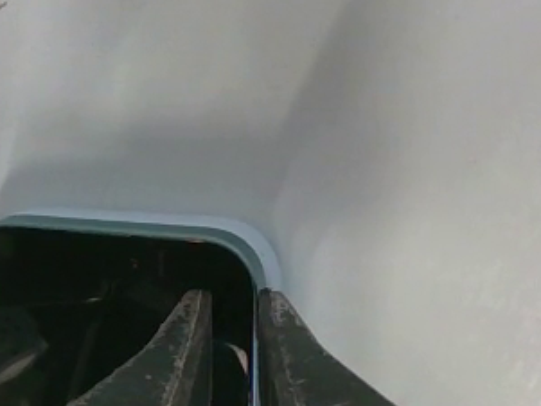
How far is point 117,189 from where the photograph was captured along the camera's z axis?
175 millimetres

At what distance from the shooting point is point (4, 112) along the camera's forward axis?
0.18 m

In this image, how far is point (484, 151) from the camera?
157 millimetres

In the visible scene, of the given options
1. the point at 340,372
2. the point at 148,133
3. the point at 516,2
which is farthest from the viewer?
the point at 148,133

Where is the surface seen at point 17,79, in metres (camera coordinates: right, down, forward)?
(-0.064, -0.031, 0.176)

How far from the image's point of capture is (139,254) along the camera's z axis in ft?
0.51

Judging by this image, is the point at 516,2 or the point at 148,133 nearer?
the point at 516,2

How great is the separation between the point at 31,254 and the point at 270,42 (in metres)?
0.07

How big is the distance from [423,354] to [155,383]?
3.57 inches

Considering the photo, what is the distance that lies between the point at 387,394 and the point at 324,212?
0.05 meters

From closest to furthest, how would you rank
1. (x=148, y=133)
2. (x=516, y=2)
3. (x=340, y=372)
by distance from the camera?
(x=340, y=372)
(x=516, y=2)
(x=148, y=133)

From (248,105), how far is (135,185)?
1.38 inches

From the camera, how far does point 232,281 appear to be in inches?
6.02

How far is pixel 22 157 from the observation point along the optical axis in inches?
7.05

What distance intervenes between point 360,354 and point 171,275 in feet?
0.16

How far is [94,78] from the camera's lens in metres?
0.17

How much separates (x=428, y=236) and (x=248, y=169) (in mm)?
44

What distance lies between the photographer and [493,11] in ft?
0.50

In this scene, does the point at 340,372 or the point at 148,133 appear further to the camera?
the point at 148,133

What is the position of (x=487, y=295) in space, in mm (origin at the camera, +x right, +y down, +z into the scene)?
(49, 21, 161)

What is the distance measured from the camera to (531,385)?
0.532ft

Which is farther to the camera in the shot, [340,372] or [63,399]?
[63,399]

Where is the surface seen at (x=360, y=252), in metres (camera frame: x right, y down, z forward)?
(0.021, 0.012, 0.166)
